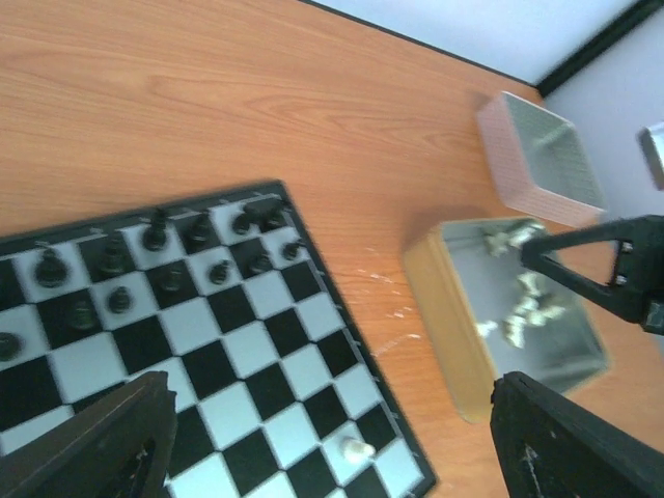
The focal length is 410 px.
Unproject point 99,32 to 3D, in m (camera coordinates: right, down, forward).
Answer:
(-0.203, -0.192, 0.354)

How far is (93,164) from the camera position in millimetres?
304

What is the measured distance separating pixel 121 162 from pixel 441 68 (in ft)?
1.659

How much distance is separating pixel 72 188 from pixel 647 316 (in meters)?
0.381

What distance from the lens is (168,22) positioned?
398 millimetres

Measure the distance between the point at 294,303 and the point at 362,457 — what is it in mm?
120

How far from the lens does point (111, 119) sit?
32.5 centimetres

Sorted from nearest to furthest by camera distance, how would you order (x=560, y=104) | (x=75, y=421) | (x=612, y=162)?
(x=75, y=421)
(x=612, y=162)
(x=560, y=104)

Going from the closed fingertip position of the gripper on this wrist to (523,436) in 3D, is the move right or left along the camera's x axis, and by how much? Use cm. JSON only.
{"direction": "right", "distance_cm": 3.7}

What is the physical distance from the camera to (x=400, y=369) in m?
0.359

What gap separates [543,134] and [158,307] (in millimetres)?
659

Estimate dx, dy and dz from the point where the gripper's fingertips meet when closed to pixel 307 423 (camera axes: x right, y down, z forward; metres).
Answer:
(-0.016, 0.086, 0.187)

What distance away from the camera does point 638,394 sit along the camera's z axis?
0.518m

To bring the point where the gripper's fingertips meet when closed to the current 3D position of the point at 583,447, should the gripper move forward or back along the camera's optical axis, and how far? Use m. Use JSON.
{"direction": "back", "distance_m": 0.034}

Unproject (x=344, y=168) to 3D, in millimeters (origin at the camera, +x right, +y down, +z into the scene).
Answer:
(17, -87, 431)

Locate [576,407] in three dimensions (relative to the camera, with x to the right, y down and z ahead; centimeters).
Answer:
(4.4, 2.8, 7.1)

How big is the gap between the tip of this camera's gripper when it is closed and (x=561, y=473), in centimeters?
4.7

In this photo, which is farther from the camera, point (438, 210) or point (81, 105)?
point (438, 210)

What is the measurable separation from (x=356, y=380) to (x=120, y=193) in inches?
9.03

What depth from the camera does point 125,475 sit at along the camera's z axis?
0.079 meters

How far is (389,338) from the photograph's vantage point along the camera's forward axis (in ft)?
1.205

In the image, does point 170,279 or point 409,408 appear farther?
point 409,408

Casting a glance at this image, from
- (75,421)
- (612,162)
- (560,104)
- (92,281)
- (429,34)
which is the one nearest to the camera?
(75,421)

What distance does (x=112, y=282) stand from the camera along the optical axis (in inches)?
10.24

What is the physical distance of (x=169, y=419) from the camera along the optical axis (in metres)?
0.093

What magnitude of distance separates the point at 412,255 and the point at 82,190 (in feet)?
0.937

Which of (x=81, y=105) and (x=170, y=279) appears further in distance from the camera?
(x=81, y=105)
